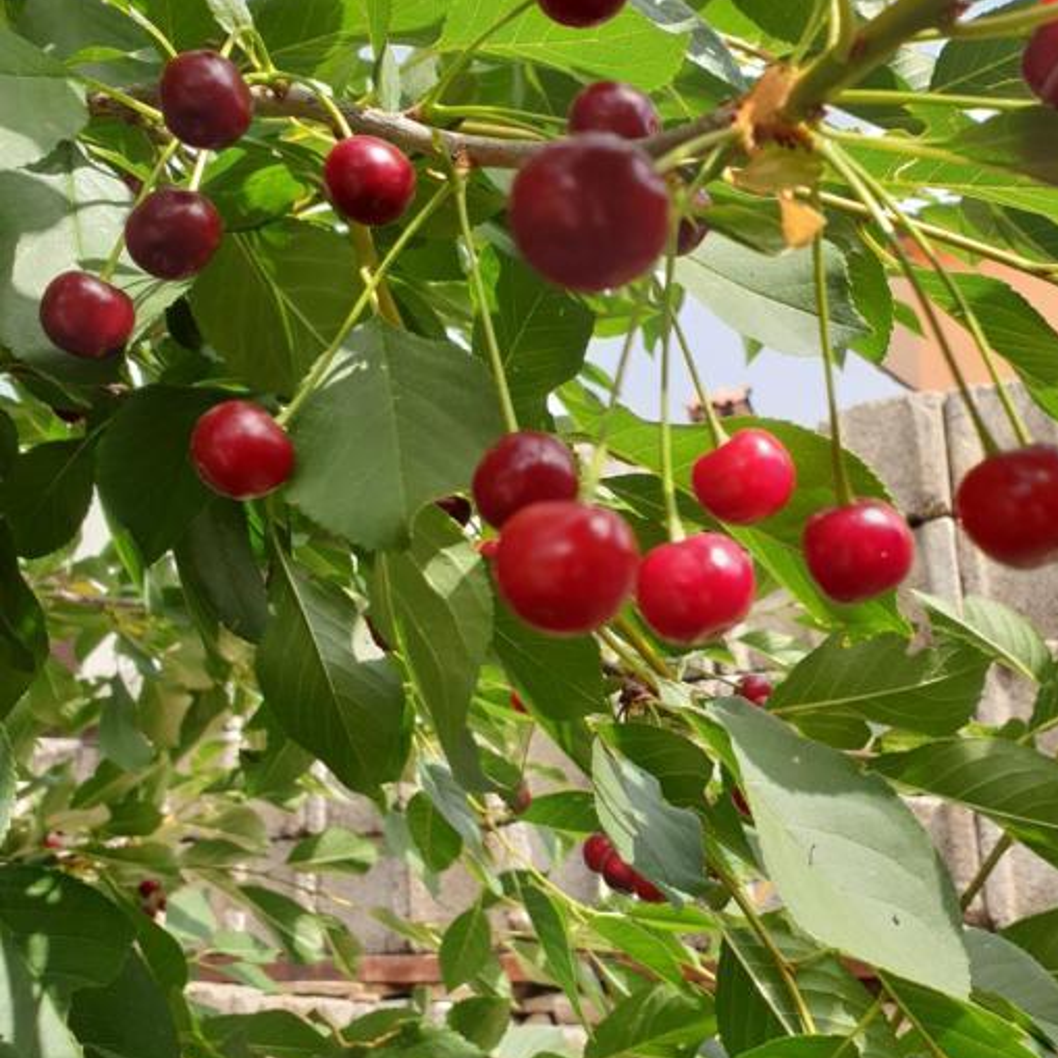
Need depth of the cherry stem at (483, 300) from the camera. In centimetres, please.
Depth: 41.2 centimetres.
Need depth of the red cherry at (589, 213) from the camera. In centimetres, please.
Depth: 30.1 centimetres.
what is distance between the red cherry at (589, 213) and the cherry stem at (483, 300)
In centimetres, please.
My estimate is 11.3 centimetres.
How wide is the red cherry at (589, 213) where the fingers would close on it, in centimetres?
1.9 centimetres, roughly.
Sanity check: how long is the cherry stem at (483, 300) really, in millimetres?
44 millimetres.
